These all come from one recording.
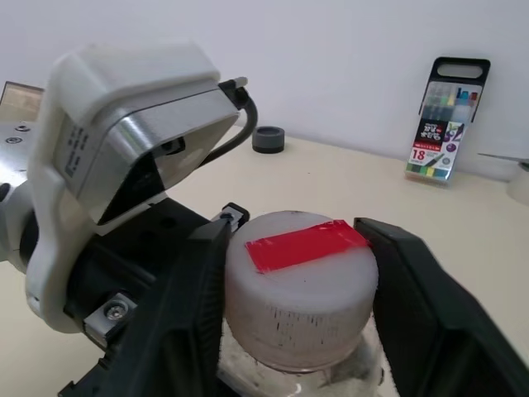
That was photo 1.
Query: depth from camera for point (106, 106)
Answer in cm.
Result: 7.0 cm
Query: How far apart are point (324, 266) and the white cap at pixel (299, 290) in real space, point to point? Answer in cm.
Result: 1.0 cm
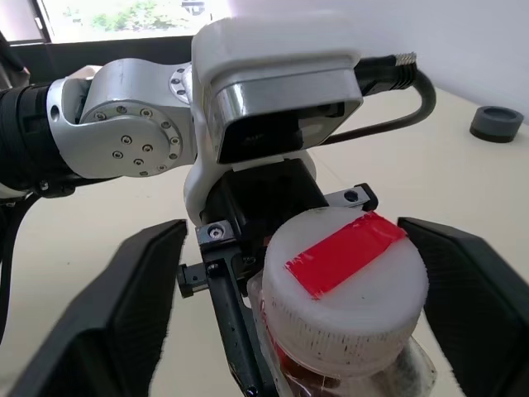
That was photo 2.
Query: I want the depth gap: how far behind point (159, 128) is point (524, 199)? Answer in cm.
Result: 19.8 cm
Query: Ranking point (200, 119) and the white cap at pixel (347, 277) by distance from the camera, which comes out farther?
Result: point (200, 119)
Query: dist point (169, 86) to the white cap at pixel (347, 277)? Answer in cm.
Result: 15.5 cm
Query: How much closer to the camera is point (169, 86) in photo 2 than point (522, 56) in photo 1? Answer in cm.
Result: 27.9 cm
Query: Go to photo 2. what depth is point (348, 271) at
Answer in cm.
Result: 8.0 cm
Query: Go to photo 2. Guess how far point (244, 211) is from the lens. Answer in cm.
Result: 12.5 cm
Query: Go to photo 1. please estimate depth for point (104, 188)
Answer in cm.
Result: 7.9 cm
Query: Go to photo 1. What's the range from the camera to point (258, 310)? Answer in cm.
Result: 7.5 cm
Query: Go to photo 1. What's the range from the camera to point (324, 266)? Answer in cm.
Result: 8.0 cm
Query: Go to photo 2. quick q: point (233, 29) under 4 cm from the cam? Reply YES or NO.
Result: NO
